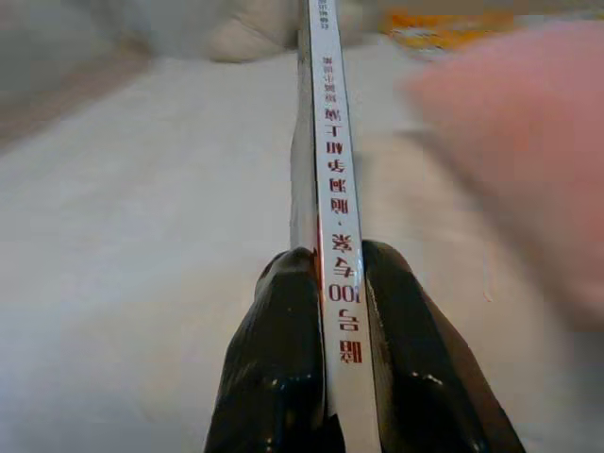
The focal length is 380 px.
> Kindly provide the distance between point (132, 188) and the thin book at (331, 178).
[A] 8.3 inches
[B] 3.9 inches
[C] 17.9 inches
C
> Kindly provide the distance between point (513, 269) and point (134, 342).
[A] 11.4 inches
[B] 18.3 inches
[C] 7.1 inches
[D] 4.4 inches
A
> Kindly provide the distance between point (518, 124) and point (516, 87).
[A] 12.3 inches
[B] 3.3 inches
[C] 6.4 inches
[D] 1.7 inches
D
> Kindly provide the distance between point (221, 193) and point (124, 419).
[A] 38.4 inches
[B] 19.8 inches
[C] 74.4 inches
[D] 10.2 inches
D
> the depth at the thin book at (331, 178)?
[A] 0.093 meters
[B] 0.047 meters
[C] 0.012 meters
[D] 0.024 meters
A
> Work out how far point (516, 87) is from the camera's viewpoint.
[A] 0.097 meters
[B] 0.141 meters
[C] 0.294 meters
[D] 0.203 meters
C
